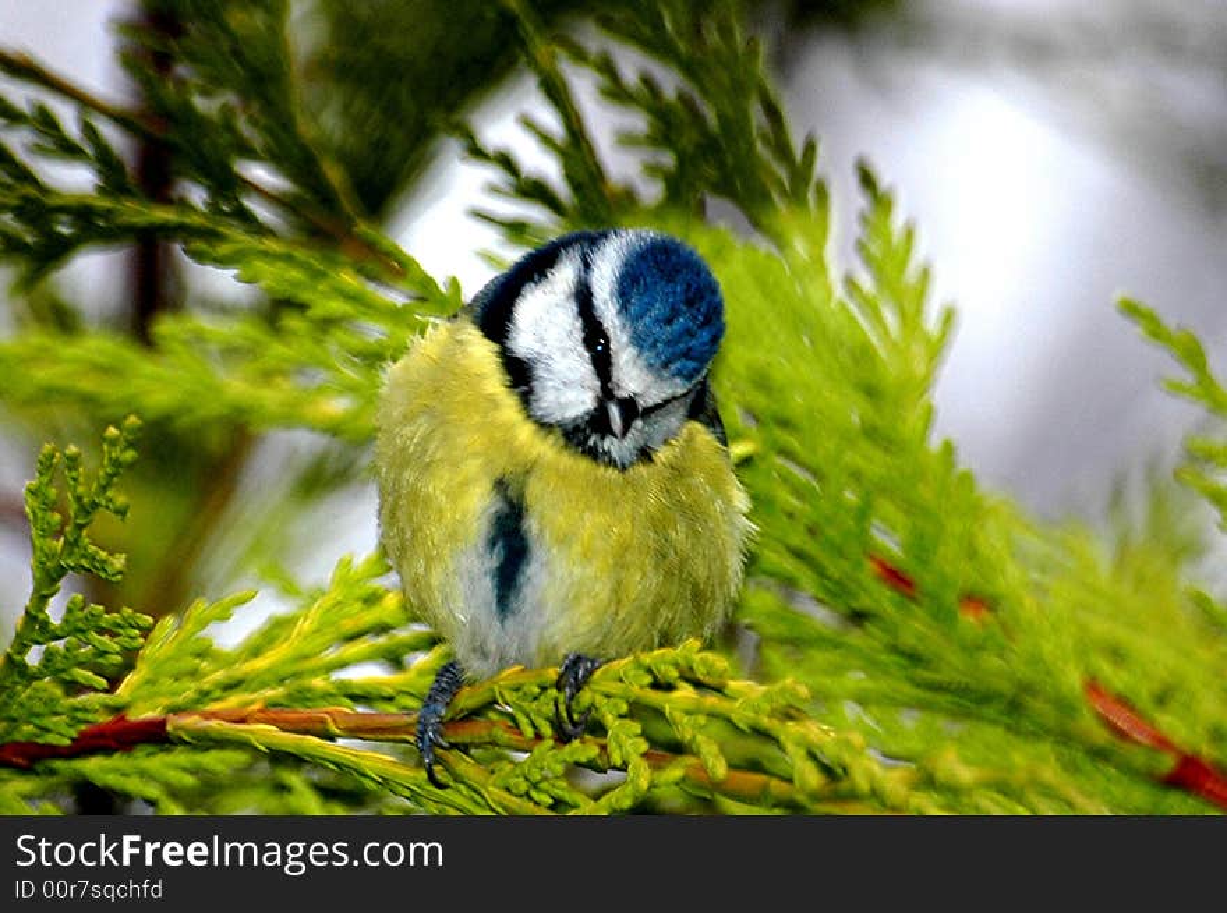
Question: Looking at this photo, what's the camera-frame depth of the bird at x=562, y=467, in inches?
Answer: 11.7 inches

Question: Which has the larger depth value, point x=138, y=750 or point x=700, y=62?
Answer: Point x=700, y=62

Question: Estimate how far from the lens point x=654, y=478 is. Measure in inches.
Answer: 11.9 inches

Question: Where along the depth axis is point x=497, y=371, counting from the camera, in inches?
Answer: 12.1 inches

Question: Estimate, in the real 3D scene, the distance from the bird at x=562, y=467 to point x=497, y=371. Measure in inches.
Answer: 0.8 inches

